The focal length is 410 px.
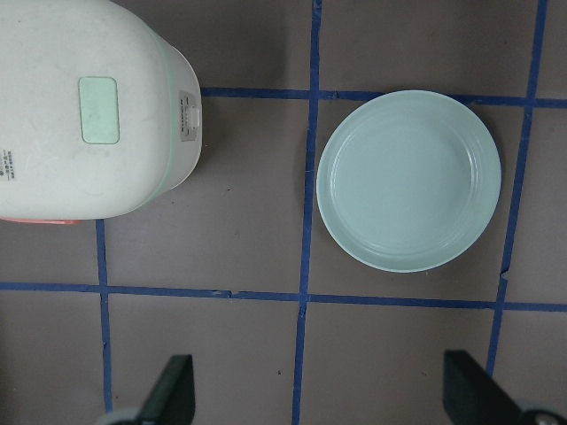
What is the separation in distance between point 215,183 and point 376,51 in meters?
0.233

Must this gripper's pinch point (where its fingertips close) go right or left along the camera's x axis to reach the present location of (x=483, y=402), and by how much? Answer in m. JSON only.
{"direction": "right", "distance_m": 0.045}

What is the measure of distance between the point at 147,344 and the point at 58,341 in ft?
0.382

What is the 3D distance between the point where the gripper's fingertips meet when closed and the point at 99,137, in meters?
0.221

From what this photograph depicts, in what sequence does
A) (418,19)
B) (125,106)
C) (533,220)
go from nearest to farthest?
(125,106), (418,19), (533,220)

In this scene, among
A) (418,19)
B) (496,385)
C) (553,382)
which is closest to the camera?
(496,385)

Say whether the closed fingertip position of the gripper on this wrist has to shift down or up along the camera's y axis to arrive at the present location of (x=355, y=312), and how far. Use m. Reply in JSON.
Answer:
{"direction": "down", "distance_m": 0.067}

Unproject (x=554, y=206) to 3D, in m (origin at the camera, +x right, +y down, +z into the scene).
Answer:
(0.314, -0.007, 0.479)

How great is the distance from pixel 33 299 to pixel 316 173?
0.389 metres

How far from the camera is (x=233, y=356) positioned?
0.527 metres

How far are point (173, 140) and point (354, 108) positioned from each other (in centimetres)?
22.4

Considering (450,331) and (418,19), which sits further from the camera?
(450,331)

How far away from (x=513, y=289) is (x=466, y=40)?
0.976 feet

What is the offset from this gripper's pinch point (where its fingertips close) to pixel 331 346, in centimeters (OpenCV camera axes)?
(4.7, 11.2, 36.1)

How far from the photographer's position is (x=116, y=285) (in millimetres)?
511

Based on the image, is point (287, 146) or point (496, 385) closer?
point (496, 385)

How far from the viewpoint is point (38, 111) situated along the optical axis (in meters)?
0.284

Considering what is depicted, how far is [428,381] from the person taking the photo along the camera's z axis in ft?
1.729

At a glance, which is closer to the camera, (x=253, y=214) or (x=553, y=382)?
(x=253, y=214)

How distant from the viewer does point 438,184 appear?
0.470 metres

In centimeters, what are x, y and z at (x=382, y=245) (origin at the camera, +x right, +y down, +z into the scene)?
(11.4, 3.9, 48.4)

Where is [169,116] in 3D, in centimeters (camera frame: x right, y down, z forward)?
(-8.7, -7.3, 31.1)

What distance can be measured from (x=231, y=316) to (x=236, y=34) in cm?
33.2

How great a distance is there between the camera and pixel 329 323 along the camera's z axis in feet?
1.688

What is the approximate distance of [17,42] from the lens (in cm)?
27.7

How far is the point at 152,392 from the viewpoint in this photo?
12.1 centimetres

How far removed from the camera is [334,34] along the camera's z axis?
44.8 centimetres
